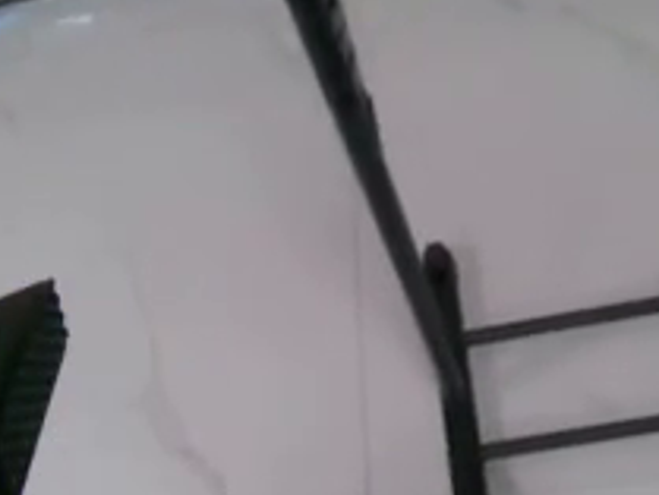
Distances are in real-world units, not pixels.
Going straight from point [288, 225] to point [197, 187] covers 0.15 metres.
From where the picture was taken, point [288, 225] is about 1.34 metres away.
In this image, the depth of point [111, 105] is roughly 1.52 metres.
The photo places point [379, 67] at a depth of 1.41 metres.
